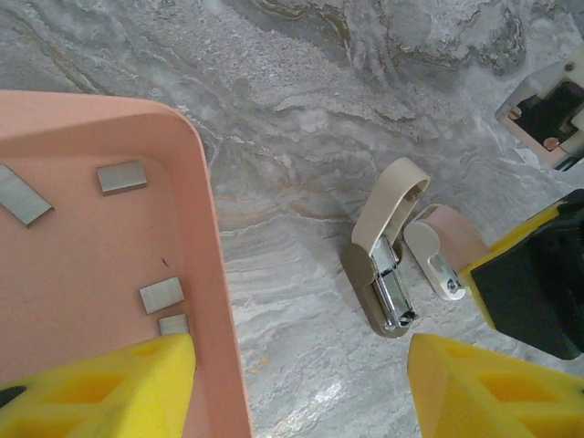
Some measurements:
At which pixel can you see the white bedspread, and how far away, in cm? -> not in the image
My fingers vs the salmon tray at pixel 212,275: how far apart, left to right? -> left: 3.7 centimetres
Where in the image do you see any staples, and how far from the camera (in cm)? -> 121,176, 16.8 centimetres
